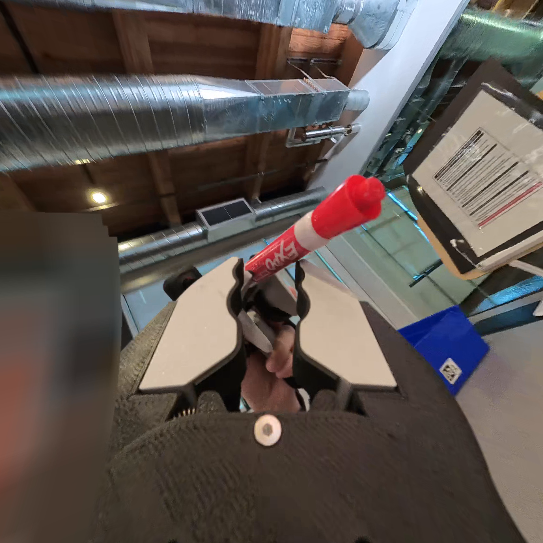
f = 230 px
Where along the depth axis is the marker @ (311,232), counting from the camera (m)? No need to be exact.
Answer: about 0.10 m
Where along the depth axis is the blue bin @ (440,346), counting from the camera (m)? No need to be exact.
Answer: about 0.45 m
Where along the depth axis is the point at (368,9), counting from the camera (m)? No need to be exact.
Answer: about 1.92 m
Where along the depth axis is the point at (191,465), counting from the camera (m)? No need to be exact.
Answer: about 0.05 m
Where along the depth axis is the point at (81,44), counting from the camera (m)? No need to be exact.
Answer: about 1.62 m
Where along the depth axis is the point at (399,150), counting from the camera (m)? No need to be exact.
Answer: about 3.96 m
